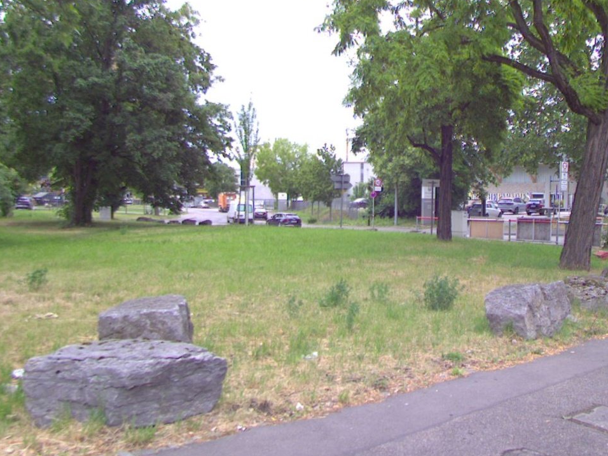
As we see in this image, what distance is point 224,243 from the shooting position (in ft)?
60.8

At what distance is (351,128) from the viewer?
901 inches

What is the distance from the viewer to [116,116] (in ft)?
90.9

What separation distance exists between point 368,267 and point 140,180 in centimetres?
2565

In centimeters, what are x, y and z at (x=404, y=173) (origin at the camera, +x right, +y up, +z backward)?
(774, 396, -4776)

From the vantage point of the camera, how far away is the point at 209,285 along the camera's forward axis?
9.73 meters

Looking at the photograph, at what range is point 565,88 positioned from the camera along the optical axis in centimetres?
1157

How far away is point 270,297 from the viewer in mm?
8936

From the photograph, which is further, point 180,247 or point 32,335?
point 180,247

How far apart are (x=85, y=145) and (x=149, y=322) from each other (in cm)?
2802

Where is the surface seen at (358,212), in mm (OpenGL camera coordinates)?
(5845, 1607, -66058)

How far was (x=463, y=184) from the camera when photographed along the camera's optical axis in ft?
186

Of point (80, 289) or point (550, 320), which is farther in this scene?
point (80, 289)

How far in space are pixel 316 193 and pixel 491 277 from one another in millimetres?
51009

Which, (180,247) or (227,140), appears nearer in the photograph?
(180,247)

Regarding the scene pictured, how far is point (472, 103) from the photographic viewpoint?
1978 cm

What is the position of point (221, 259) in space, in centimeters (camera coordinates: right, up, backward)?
(-179, -66, -1433)

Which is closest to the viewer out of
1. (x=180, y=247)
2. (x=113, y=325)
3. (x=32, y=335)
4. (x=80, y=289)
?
(x=113, y=325)

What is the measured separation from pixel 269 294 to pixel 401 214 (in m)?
50.3

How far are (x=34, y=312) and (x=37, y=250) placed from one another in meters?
9.65

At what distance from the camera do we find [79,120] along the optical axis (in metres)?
27.1

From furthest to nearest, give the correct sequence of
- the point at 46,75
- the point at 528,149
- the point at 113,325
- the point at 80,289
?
1. the point at 528,149
2. the point at 46,75
3. the point at 80,289
4. the point at 113,325

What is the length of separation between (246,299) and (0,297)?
3181 mm
